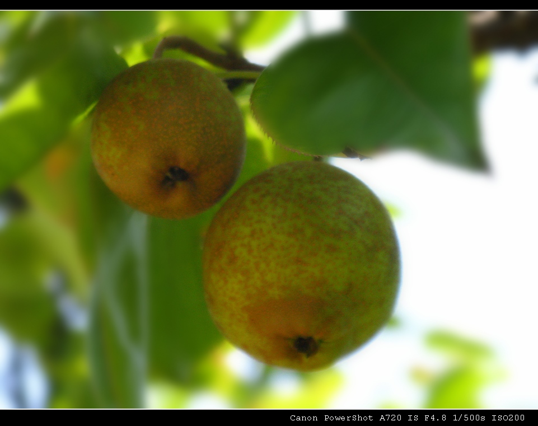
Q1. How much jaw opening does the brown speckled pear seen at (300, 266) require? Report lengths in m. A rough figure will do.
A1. 0.06 m.

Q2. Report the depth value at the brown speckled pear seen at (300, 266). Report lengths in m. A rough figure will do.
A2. 0.30 m.

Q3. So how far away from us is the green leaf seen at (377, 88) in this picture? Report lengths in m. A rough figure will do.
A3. 0.27 m.

